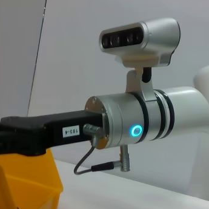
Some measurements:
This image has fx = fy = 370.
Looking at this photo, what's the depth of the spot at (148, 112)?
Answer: 41.4 cm
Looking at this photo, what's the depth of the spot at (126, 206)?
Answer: 66.5 cm
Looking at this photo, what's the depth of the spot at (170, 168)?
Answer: 81.9 cm
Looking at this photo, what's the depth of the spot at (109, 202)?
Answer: 66.6 cm
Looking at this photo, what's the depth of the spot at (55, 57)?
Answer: 84.4 cm
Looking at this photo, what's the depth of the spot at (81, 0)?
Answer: 81.9 cm
